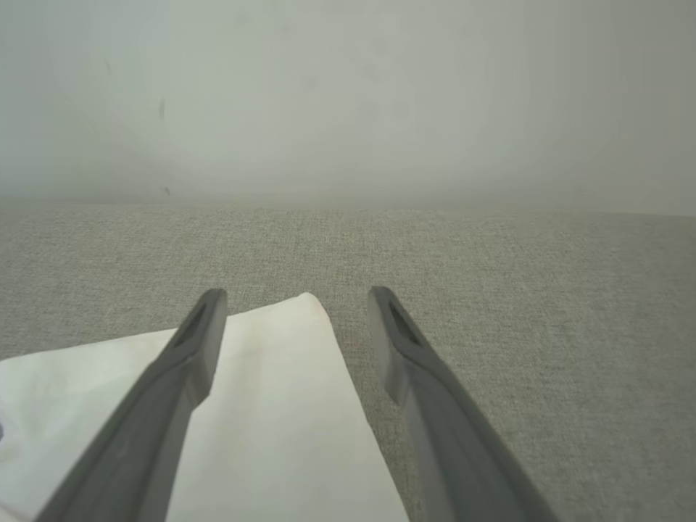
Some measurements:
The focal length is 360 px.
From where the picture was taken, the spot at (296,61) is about 27.2 centimeters away.
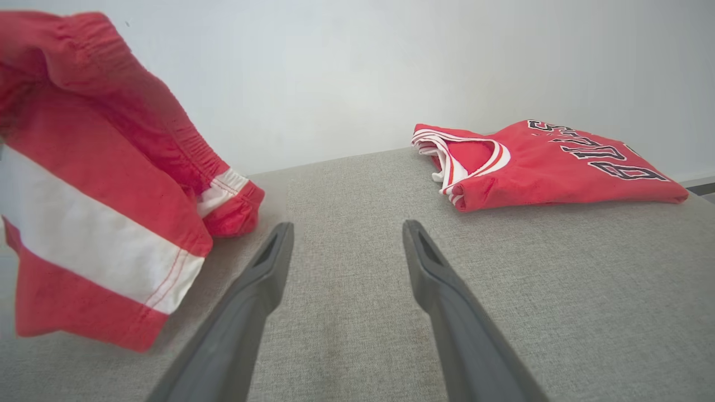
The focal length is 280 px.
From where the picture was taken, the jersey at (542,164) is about 24.4 centimeters away.
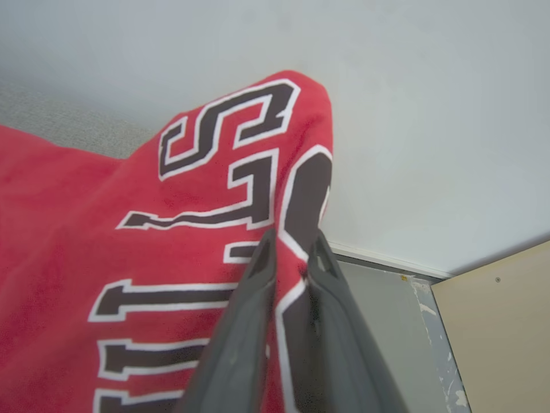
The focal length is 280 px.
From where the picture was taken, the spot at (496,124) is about 36.0 centimeters away.
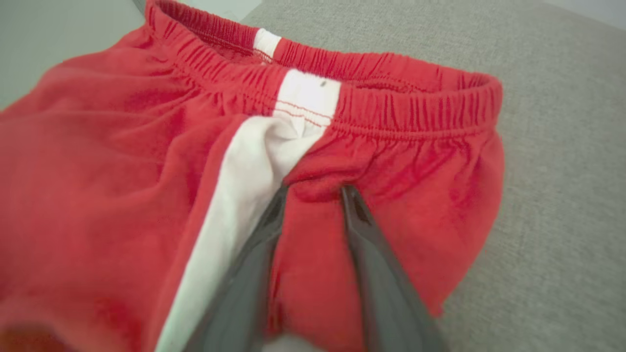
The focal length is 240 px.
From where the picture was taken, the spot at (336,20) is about 14.9 centimeters away.
